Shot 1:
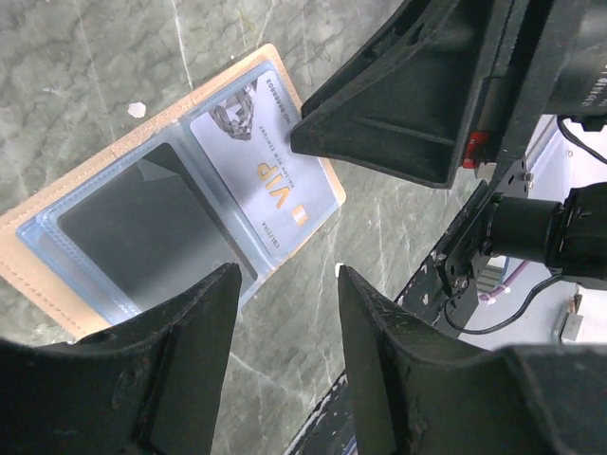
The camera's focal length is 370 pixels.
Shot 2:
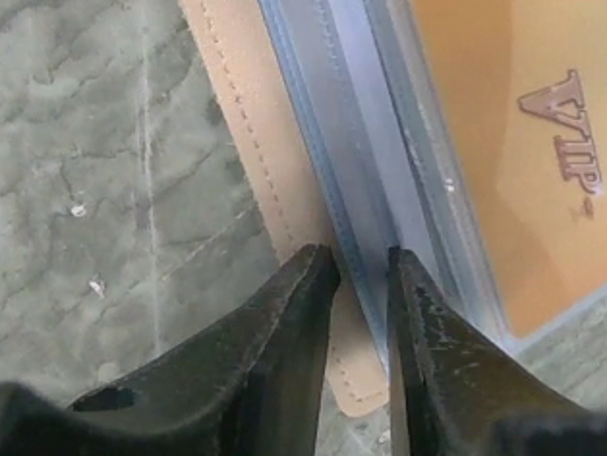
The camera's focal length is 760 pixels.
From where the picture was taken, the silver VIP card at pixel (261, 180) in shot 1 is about 204 millimeters away.
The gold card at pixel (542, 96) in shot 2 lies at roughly 147 millimeters from the camera.
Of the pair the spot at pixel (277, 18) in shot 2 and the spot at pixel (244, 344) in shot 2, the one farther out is the spot at pixel (277, 18) in shot 2.
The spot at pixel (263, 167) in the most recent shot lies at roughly 149 millimeters from the camera.
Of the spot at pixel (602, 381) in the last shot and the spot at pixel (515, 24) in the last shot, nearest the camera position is the spot at pixel (515, 24) in the last shot.
